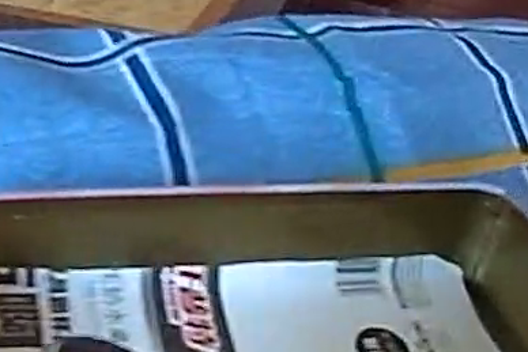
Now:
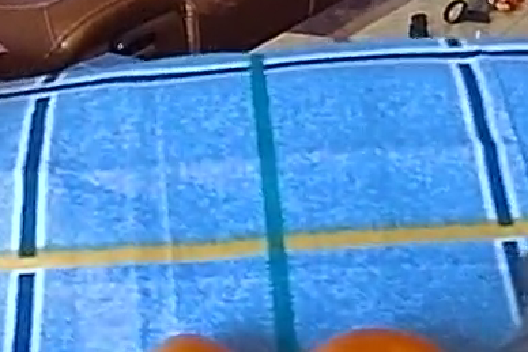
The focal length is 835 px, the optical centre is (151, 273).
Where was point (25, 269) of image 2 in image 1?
out of view
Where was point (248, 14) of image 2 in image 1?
out of view
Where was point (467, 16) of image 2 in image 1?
out of view
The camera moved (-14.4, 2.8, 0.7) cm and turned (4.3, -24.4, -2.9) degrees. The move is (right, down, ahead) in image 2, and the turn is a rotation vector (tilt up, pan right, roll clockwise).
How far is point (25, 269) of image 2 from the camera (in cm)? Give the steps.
Match in image 1: out of view, so can't triangulate
Depth by eye: about 25.8 cm
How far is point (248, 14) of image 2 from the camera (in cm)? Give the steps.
Match in image 1: out of view, so can't triangulate
Depth by eye: about 222.0 cm
